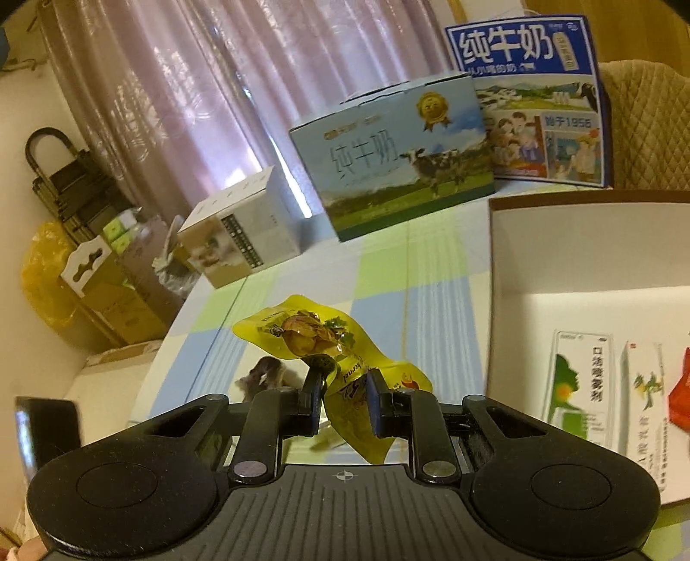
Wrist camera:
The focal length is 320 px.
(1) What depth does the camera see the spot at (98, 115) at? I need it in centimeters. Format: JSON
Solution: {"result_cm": 119}
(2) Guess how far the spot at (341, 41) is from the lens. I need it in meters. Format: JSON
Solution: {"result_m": 1.01}
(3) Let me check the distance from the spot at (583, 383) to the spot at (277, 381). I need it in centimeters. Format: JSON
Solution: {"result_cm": 27}
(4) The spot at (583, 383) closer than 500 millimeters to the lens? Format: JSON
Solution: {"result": true}
